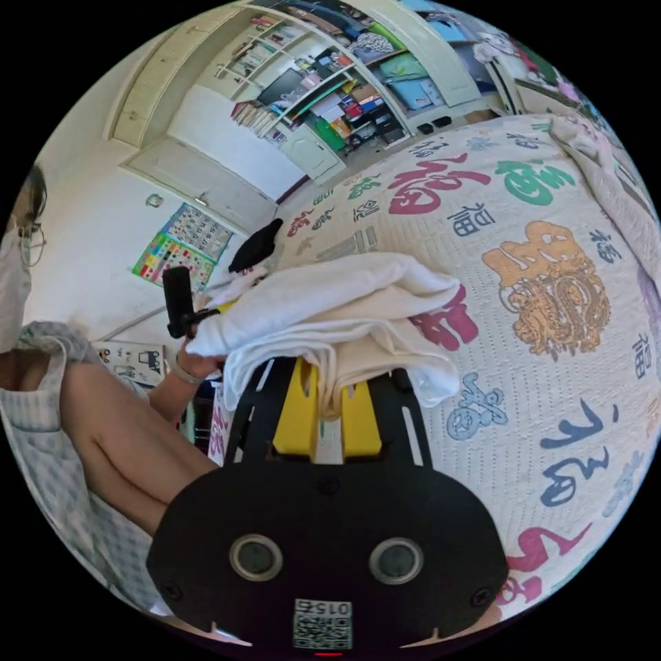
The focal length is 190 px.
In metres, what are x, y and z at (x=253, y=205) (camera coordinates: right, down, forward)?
(-1.035, -1.710, 2.092)

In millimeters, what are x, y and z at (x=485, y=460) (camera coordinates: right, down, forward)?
(154, 124, 130)

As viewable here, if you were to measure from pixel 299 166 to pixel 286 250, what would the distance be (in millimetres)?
1763

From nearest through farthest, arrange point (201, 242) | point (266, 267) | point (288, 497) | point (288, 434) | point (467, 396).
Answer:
point (288, 497), point (288, 434), point (467, 396), point (266, 267), point (201, 242)

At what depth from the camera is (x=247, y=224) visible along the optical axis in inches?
79.05

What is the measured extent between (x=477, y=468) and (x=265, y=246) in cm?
78.6

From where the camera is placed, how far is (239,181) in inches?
76.13

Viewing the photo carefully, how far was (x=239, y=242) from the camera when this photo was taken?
188.3 centimetres

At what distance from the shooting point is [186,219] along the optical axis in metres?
1.405

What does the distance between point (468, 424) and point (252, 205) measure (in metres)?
2.888

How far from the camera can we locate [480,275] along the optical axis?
194mm

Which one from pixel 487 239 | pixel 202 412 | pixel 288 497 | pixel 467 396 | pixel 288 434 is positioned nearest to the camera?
pixel 288 497

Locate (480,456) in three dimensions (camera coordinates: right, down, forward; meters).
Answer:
(0.150, 0.121, 0.136)

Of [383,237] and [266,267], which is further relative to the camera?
[266,267]

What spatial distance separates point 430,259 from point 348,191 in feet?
1.282

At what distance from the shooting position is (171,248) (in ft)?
4.272

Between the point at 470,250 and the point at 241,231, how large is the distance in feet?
7.678

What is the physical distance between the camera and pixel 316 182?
171.0 centimetres

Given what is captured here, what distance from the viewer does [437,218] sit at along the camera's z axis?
0.840ft

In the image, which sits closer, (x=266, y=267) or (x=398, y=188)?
(x=398, y=188)

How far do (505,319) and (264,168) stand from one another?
115.82 inches

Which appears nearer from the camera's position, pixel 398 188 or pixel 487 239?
pixel 487 239

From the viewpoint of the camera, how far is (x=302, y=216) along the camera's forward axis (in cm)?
58.7
